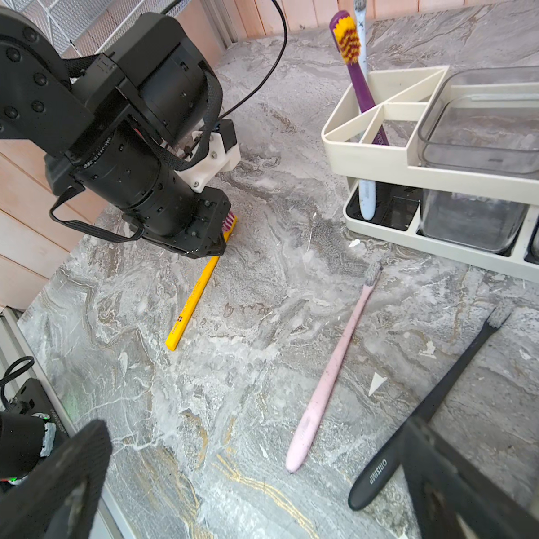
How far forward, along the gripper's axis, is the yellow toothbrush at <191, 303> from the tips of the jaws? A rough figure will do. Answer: 10 inches
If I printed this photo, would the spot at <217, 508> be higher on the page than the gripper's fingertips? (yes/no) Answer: No
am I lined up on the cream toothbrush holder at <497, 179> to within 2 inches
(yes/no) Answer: No
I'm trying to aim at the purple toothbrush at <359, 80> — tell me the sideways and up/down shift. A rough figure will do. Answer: 3 inches to the right and 4 inches up
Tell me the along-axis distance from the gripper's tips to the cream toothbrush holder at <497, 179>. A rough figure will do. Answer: 5 inches
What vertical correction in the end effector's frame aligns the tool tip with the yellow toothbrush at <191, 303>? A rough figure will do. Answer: 5 inches down
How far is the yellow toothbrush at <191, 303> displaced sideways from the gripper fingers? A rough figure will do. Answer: 3 inches to the left
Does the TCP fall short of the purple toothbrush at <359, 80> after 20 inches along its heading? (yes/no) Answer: No
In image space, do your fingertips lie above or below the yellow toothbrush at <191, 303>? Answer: Below
